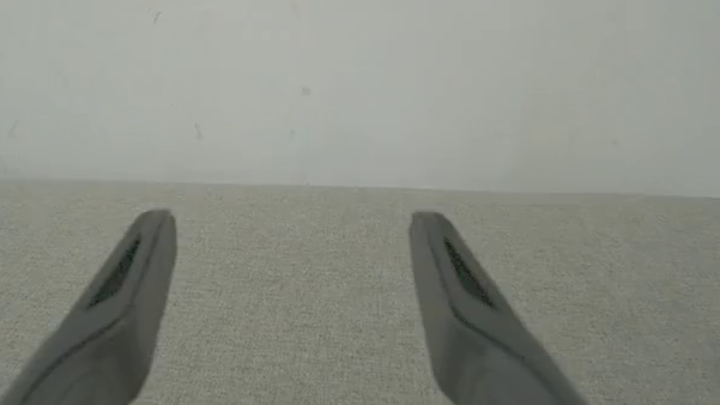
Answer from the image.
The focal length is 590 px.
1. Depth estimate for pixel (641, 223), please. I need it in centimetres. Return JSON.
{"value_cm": 43.7}
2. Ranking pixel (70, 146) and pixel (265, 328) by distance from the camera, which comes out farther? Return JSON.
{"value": "pixel (70, 146)"}
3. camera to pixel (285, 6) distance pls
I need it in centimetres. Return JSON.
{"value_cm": 58.6}
